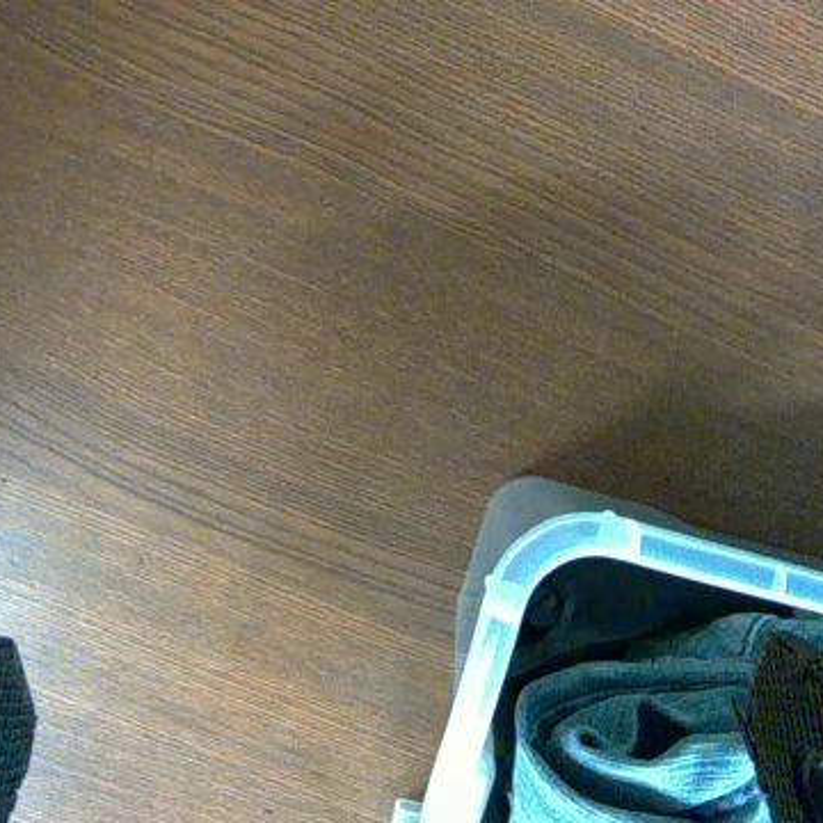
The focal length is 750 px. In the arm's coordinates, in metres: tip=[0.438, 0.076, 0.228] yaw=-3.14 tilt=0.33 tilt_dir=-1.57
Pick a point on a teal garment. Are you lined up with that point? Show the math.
Teal garment: at (629, 739)
Spot straight below the gripper: (394, 421)
Gap right in the picture ≈ 0.069 m
Gap up in the picture ≈ -0.074 m
Picture right, in the arm's axes = (cos(yaw), sin(yaw)) = (cos(-3.14), sin(-3.14)) = (-1.000, -0.002)
Picture up, in the arm's axes = (-sin(yaw), cos(yaw)) = (0.002, -1.000)
Move = gap right × picture right + gap up × picture up = 0.069 × (-1.000, -0.002) + (-0.074) × (0.002, -1.000) = (-0.069, 0.074) m
Target = tip + move = (0.438, 0.076) + (-0.069, 0.074) = (0.369, 0.150) m
Distance to move = √((-0.069)² + 0.074²) = 0.101 m
Lined up (within 0.02 m)? 0.101 ≥ 0.02, so no
